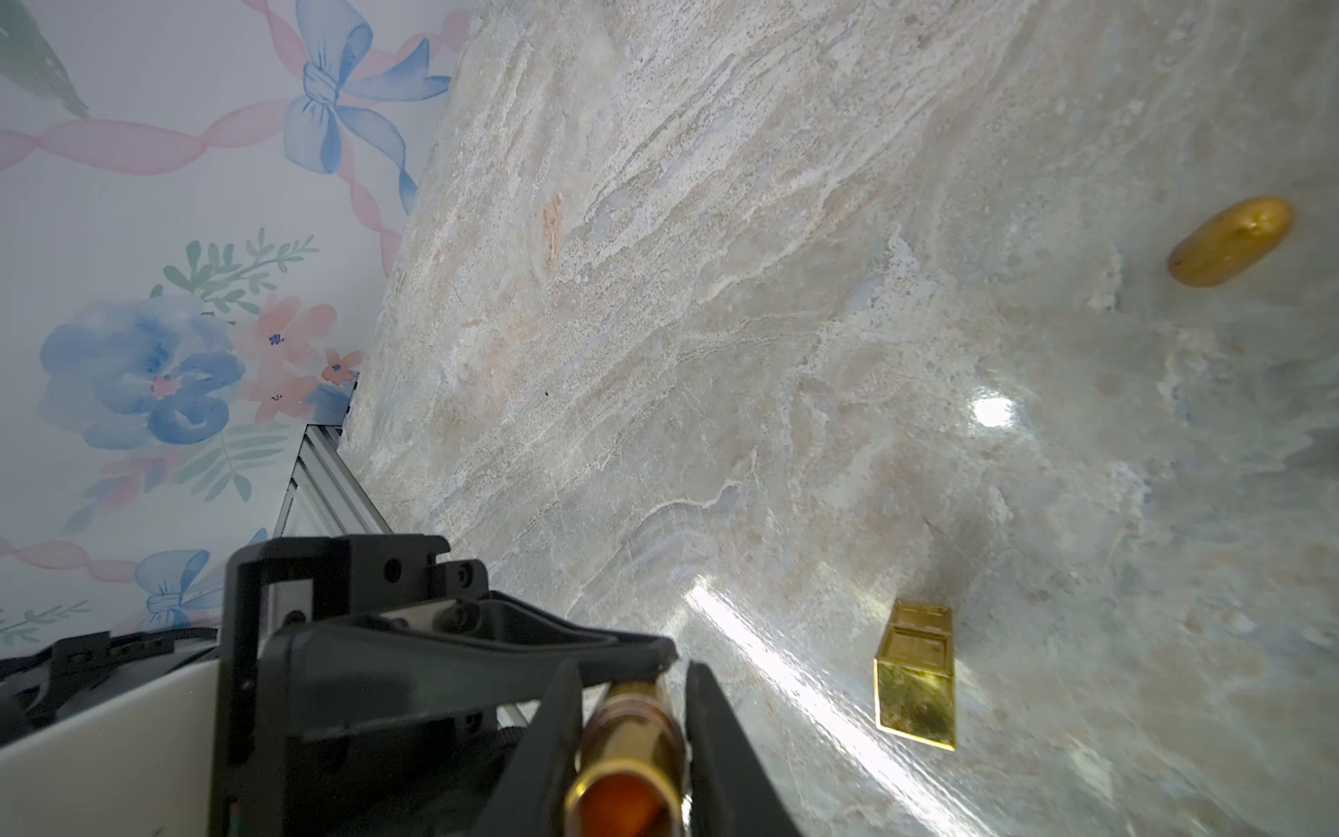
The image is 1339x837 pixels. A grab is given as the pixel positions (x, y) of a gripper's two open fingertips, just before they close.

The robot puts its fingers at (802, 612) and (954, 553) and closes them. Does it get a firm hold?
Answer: No

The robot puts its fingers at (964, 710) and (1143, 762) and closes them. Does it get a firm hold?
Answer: No

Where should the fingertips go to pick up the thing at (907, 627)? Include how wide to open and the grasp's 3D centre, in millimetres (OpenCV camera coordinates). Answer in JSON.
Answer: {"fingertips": [[853, 651], [992, 681]], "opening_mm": 46, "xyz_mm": [106, 88, 178]}

